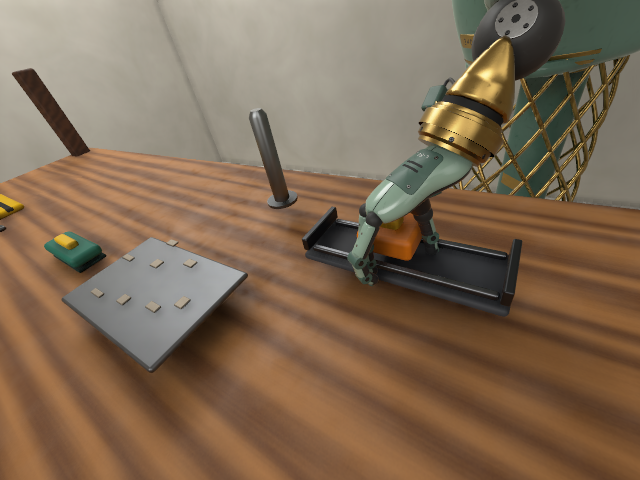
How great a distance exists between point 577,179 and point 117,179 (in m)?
1.230

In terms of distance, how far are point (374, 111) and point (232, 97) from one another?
123.7 centimetres

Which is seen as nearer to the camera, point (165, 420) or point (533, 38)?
point (533, 38)

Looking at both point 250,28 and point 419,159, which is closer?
point 419,159

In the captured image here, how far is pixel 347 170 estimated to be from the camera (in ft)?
7.181

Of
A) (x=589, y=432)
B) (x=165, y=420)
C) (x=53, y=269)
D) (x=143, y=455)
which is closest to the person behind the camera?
(x=589, y=432)

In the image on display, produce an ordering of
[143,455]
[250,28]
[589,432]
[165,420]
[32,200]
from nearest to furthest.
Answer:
1. [589,432]
2. [143,455]
3. [165,420]
4. [32,200]
5. [250,28]

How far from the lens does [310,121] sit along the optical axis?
82.48 inches

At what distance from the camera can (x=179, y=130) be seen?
8.219ft

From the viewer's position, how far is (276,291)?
0.378m

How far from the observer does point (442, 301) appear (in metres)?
0.321

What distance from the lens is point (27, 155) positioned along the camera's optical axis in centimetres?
175.6

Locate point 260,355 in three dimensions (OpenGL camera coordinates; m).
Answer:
(-0.064, -0.124, -0.309)

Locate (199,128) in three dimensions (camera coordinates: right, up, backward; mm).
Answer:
(-1110, 1027, -2657)

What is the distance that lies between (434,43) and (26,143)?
2395 millimetres

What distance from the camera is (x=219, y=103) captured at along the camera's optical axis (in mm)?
2464

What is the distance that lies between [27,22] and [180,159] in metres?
1.769

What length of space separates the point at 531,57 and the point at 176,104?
110.67 inches

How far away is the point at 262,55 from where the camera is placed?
6.474 feet

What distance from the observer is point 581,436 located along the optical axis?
0.693 feet

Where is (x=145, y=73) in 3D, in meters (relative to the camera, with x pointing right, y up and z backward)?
(-1.328, 1.267, -2.194)

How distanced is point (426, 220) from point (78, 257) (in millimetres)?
545

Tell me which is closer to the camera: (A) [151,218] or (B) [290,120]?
(A) [151,218]
